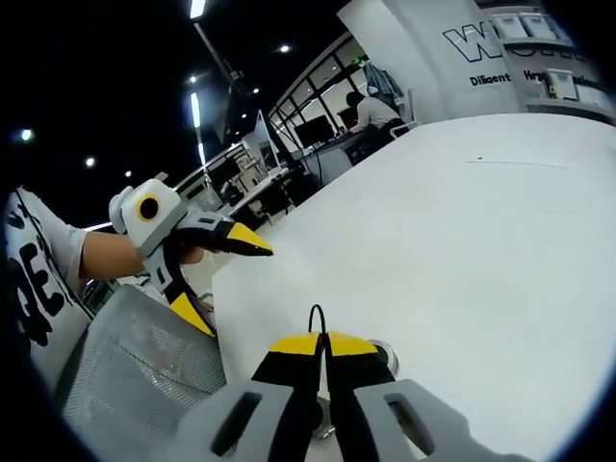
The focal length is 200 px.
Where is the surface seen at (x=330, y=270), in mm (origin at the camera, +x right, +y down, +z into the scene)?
(19, 50, 287)

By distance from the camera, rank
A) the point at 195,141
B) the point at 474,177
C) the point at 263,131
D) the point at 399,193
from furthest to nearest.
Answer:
the point at 195,141, the point at 263,131, the point at 399,193, the point at 474,177

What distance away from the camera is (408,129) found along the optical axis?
63.05 inches

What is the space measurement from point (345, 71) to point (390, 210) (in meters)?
3.64

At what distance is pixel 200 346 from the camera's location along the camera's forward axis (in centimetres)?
25.3

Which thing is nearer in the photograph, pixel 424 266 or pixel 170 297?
pixel 170 297

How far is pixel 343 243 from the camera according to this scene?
0.33 meters

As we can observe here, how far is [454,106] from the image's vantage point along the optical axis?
0.86 m

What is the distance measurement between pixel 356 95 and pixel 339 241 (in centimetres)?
210.7

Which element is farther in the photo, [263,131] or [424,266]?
[263,131]

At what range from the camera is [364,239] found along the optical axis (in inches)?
12.25

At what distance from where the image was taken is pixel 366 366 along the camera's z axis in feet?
0.22

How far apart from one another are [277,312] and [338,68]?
3.90 m

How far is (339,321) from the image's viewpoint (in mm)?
202

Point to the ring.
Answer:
(315,319)

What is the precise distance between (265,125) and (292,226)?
0.40 m

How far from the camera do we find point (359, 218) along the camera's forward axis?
1.228 ft

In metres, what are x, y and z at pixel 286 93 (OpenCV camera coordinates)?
(-0.670, -3.095, 3.618)
